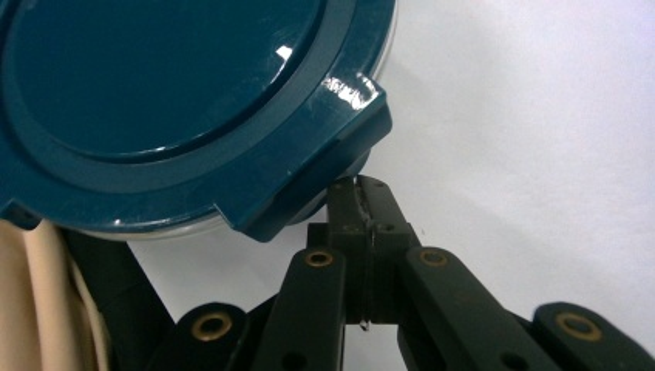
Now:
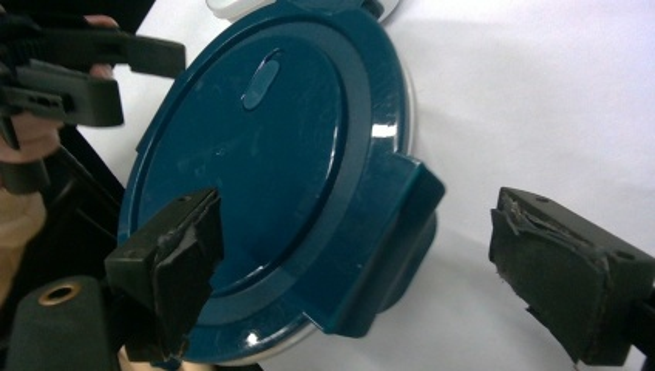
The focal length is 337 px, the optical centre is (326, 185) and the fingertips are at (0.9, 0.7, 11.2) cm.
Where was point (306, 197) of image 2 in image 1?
[251, 86]
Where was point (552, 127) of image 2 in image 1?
[483, 113]
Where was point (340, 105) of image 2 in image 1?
[319, 1]
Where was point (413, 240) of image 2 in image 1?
[342, 168]
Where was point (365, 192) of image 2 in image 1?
[317, 103]
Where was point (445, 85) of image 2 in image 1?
[413, 35]
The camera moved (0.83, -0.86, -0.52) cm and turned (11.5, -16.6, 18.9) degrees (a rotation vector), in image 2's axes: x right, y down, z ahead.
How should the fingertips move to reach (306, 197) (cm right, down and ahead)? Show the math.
In image 1: (251, 86)
Lens distortion: small
Without the rotation = (251, 86) rotated by (-11.5, 16.6, -18.9) degrees = (334, 169)
Parallax in x = 334 - 306 = 28 px
Pixels from centre = 334 - 326 = 8 px
Depth = (focal length × move right - pixels from centre × move ahead) / parallax = (337 × 0.83 - 8 × (-0.52)) / 28 = (279.71 - (-4.16)) / 28 = 283.87 / 28 = 10.1 cm
Right of the camera = (x - centre x) × depth / focal length = (306 - 326) × 10.1 / 337 = -0.6 cm
Down from the camera = (y - centre y) × depth / focal length = (197 - 185) × 10.1 / 337 = 0.4 cm
From the fingertips = (right, down, depth) - fingertips = (-0.6, 0.4, 10.1) - (0.9, 0.7, 11.2) = (-1.5, -0.3, -1.1) cm
Would the fingertips close on that exact spot? yes
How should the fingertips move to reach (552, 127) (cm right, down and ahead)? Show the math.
In image 1: (483, 113)
Lens distortion: small
Without the rotation = (483, 113) rotated by (-11.5, 16.6, -18.9) degrees = (584, 103)
Parallax in x = 584 - 552 = 32 px
Pixels from centre = 584 - 326 = 258 px
Depth = (focal length × move right - pixels from centre × move ahead) / parallax = (337 × 0.83 - 258 × (-0.52)) / 32 = (279.71 - (-134.16)) / 32 = 413.87 / 32 = 12.9 cm
Right of the camera = (x - centre x) × depth / focal length = (552 - 326) × 12.9 / 337 = 8.7 cm
Down from the camera = (y - centre y) × depth / focal length = (127 - 185) × 12.9 / 337 = -2.2 cm
From the fingertips = (right, down, depth) - fingertips = (8.7, -2.2, 12.9) - (0.9, 0.7, 11.2) = (7.8, -2.9, 1.7) cm
Would the fingertips close on that exact spot? no
